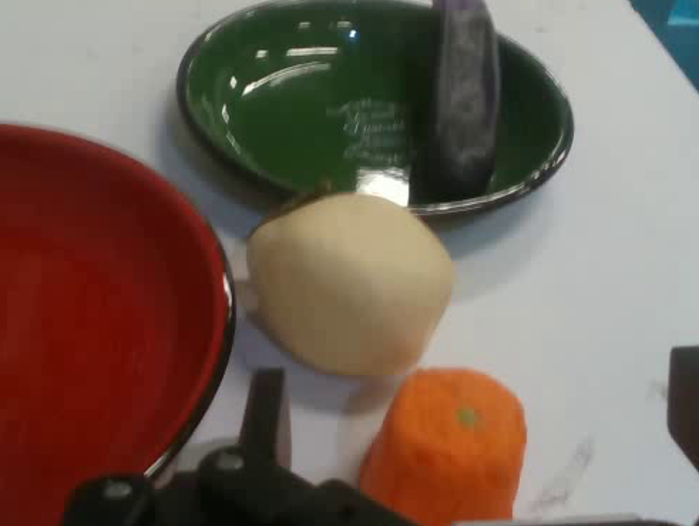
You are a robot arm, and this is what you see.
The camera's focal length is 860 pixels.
the purple eggplant depth from viewpoint = 47.1 centimeters
larger camera distance the green plate at (x=286, y=90) or the point at (x=555, y=451) = The green plate at (x=286, y=90)
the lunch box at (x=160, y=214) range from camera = No lunch box visible
the empty red plate at (x=16, y=308) depth from viewpoint = 37.2 centimeters
